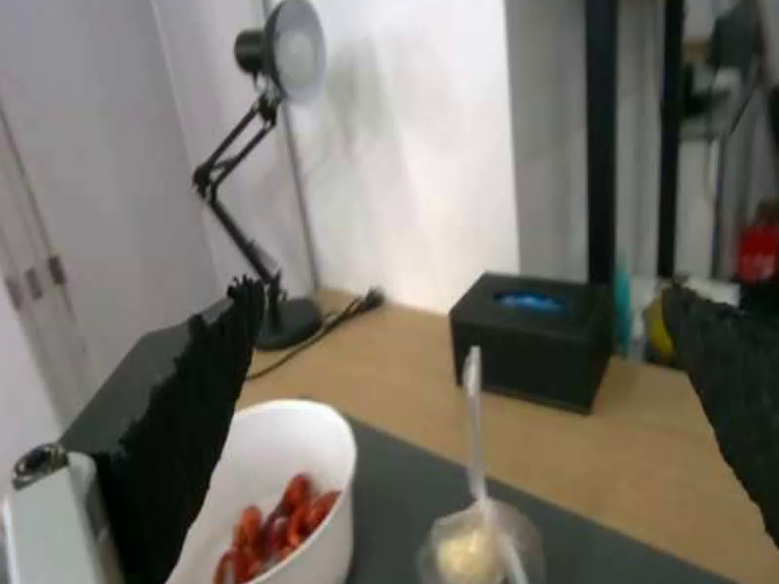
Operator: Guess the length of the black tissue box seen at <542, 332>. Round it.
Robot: approximately 9in
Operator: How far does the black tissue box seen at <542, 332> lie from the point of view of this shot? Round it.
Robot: approximately 25in
